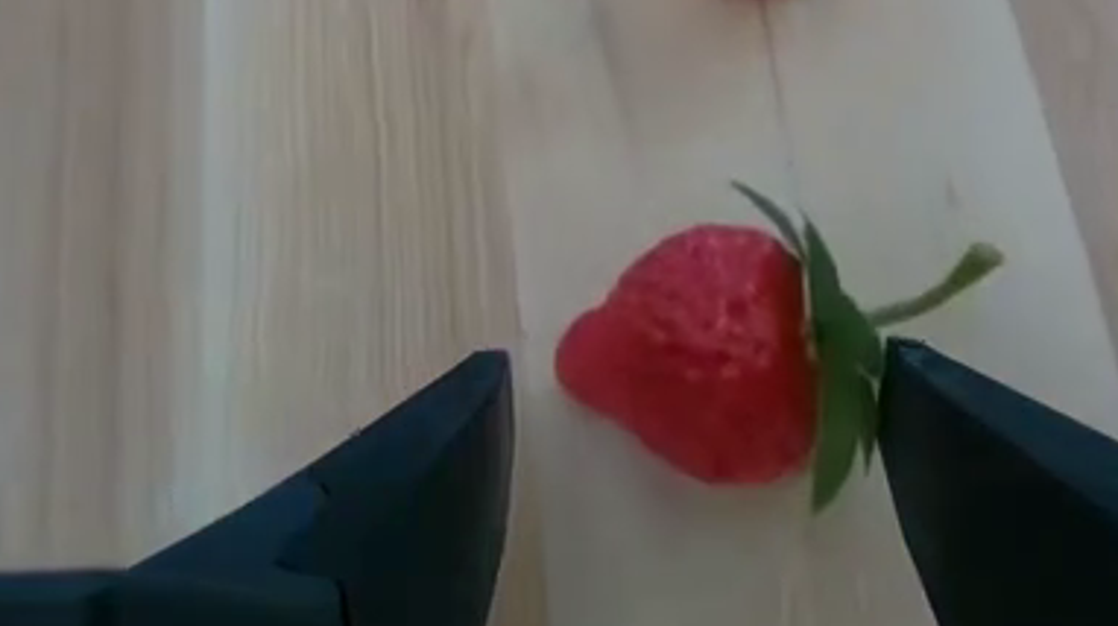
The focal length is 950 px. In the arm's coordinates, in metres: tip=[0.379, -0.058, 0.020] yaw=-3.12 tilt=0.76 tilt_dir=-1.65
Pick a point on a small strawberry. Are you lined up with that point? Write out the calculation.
Small strawberry: at (721, 355)
Going straight down, the gripper lands at: (691, 387)
Offset right in the picture: about 0.003 m
Offset up in the picture: about 0.003 m
Picture right, in the arm's axes = (cos(yaw), sin(yaw)) = (cos(-3.12), sin(-3.12)) = (-1.000, -0.022)
Picture up, in the arm's axes = (-sin(yaw), cos(yaw)) = (0.022, -1.000)
Move = offset right * picture right + offset up * picture up = 0.003 * (-1.000, -0.022) + 0.003 * (0.022, -1.000) = (-0.003, -0.003) m
New position = tip + move = (0.379, -0.058) + (-0.003, -0.003) = (0.376, -0.061) m
Length of the move = sqrt((-0.003)^2 + (-0.003)^2) = 0.004 m
Lined up (within 0.02 m)? 0.004 < 0.02, so yes
